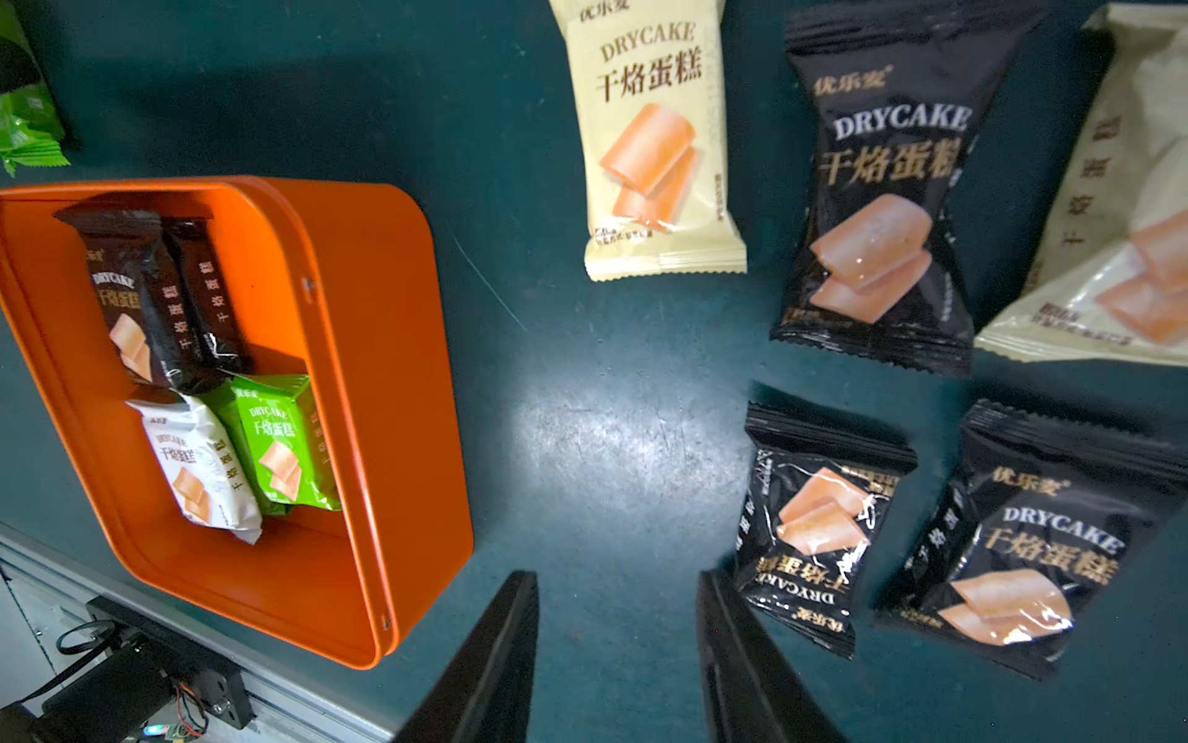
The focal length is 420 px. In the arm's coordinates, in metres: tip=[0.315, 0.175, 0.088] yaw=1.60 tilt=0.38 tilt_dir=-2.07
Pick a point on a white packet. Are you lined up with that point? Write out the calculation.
White packet: pixel (645, 47)
Going straight down, the gripper lands at: (679, 445)
Offset right in the image: about -0.013 m
Offset up in the image: about 0.124 m
Image right, in the arm's axes = (cos(yaw), sin(yaw)) = (cos(1.60), sin(1.60)) = (-0.029, 1.000)
Image up, in the arm's axes = (-sin(yaw), cos(yaw)) = (-1.000, -0.029)
Move = offset right * image right + offset up * image up = -0.013 * (-0.029, 1.000) + 0.124 * (-1.000, -0.029) = (-0.124, -0.017) m
Target = tip + move = (0.315, 0.175) + (-0.124, -0.017) = (0.191, 0.158) m
Length of the move = sqrt((-0.124)^2 + (-0.017)^2) = 0.125 m
Lined up (within 0.02 m)? 0.125 >= 0.02, so no
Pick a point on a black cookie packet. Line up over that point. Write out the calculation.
Black cookie packet: pixel (208, 300)
Going straight down, the gripper lands at: (679, 445)
Offset right in the image: about -0.241 m
Offset up in the image: about 0.046 m
Image right, in the arm's axes = (cos(yaw), sin(yaw)) = (cos(1.60), sin(1.60)) = (-0.029, 1.000)
Image up, in the arm's axes = (-sin(yaw), cos(yaw)) = (-1.000, -0.029)
Move = offset right * image right + offset up * image up = -0.241 * (-0.029, 1.000) + 0.046 * (-1.000, -0.029) = (-0.039, -0.242) m
Target = tip + move = (0.315, 0.175) + (-0.039, -0.242) = (0.276, -0.067) m
Length of the move = sqrt((-0.039)^2 + (-0.242)^2) = 0.245 m
Already lined up (within 0.02 m)? 0.245 >= 0.02, so no
